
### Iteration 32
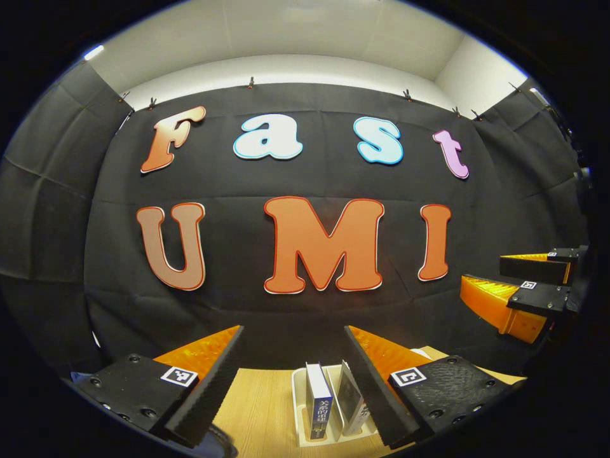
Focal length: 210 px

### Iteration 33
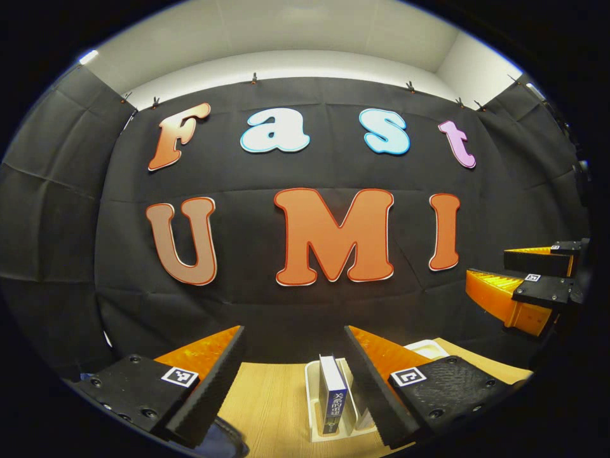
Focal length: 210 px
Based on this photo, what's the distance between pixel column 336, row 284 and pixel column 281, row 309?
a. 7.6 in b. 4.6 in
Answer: a
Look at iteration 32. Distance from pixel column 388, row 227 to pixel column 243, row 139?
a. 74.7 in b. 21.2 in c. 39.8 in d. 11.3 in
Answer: b
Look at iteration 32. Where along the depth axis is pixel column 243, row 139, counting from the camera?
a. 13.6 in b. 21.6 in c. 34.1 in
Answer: b
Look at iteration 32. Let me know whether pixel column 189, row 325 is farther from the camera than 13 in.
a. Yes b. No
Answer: a
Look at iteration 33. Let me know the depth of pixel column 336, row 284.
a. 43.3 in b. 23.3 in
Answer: b
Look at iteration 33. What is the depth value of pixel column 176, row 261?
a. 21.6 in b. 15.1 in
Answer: a
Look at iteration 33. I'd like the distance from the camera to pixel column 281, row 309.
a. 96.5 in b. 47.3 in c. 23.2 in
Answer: c
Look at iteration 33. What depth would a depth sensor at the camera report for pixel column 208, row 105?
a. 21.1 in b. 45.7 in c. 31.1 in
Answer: a
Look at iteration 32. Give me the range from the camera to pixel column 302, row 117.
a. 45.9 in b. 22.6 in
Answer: b
